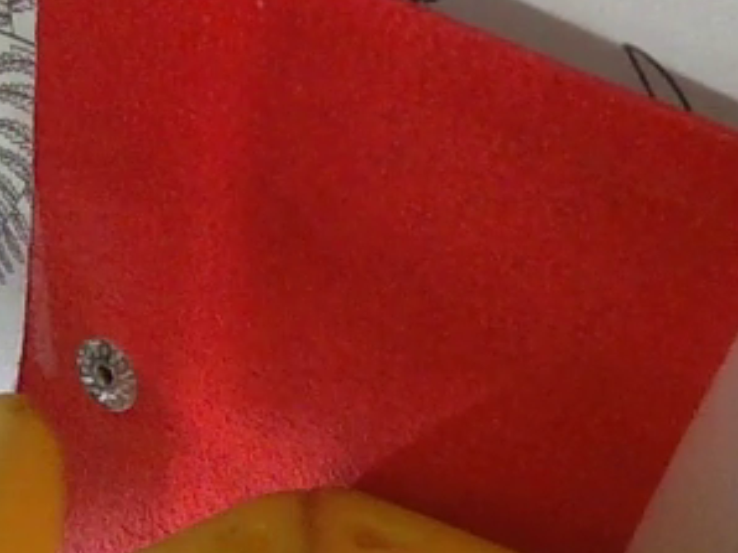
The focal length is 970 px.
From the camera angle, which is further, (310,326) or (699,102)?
(310,326)

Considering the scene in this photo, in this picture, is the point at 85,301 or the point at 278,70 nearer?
the point at 278,70

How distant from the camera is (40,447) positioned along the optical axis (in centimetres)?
9.9

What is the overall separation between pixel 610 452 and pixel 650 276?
15 mm

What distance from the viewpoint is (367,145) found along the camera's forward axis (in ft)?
0.268

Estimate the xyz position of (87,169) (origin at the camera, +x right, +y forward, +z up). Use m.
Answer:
(-0.032, 0.108, 0.012)

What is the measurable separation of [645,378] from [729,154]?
1.8 cm

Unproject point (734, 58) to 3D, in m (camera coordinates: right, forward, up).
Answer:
(0.025, 0.066, 0.015)

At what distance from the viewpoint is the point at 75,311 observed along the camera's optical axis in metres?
0.117

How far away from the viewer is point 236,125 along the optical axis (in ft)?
0.297

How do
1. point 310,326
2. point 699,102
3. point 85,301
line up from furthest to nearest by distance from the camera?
point 85,301 → point 310,326 → point 699,102

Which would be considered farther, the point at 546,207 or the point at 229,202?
the point at 229,202

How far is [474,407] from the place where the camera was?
0.083m

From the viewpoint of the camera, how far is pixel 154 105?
0.318 ft

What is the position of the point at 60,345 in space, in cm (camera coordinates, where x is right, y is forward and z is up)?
(-3.9, 12.2, -0.9)

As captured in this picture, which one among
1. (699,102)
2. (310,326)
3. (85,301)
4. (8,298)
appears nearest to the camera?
(699,102)

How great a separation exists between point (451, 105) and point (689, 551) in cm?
3.7

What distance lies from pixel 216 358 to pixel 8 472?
0.023 meters

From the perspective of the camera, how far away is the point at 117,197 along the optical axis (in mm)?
106

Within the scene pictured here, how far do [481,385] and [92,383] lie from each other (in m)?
0.057

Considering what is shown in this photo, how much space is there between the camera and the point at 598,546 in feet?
0.265

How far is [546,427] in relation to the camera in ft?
0.262

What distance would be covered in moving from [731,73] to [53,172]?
3.06 inches
